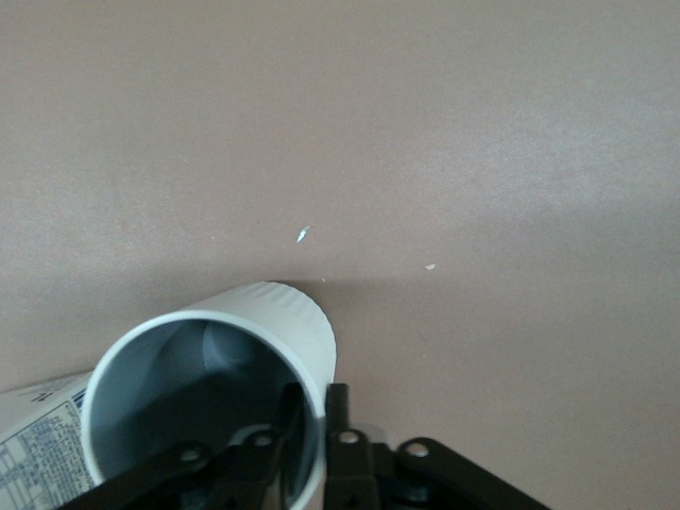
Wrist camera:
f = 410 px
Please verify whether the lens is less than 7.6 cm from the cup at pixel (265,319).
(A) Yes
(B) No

(B)

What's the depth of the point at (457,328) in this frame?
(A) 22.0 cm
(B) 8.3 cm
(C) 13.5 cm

(A)

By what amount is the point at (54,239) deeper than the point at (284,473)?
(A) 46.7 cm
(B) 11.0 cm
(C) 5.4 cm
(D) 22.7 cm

(B)

